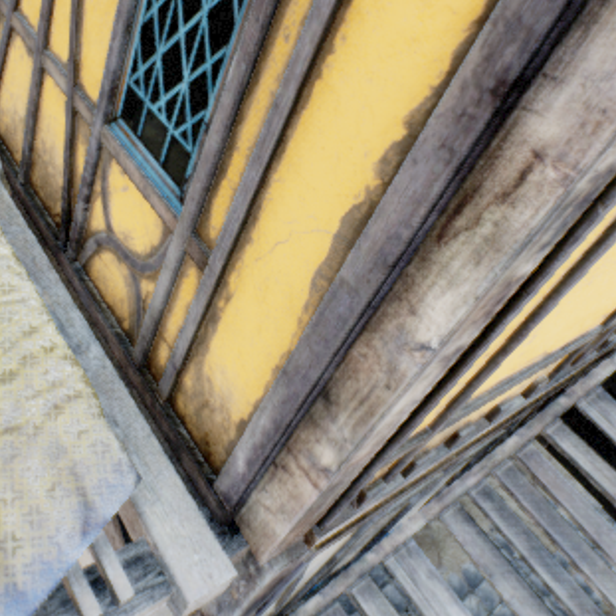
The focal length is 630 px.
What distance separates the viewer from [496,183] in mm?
1688

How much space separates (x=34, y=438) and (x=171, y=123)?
4.86 ft

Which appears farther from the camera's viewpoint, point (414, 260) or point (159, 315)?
point (159, 315)

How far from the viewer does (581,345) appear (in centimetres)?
408

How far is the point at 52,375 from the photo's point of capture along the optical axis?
9.57 feet

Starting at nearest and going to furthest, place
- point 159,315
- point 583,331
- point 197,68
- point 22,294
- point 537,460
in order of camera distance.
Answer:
point 197,68 < point 159,315 < point 22,294 < point 583,331 < point 537,460

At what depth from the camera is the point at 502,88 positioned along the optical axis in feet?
5.05

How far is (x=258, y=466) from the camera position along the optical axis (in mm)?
2641

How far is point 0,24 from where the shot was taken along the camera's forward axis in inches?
140

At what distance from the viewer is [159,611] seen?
286cm

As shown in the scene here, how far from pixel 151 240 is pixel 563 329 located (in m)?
2.06

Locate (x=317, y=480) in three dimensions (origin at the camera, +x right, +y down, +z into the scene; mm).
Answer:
(21, 642, 2498)

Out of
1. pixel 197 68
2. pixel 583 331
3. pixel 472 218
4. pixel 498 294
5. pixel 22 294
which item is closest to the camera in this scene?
pixel 472 218

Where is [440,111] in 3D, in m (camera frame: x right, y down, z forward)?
(0.34, -0.52, 1.66)

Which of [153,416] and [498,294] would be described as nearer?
[498,294]

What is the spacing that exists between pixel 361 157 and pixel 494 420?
2.56m

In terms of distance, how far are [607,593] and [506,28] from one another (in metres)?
4.12

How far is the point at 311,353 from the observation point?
224 cm

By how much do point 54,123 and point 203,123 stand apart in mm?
1398

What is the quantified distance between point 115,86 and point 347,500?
2123 millimetres

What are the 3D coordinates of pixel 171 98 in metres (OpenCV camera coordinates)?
(-0.57, -0.88, 2.52)

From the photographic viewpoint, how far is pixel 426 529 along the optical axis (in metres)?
7.22

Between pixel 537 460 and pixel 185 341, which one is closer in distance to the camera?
pixel 185 341
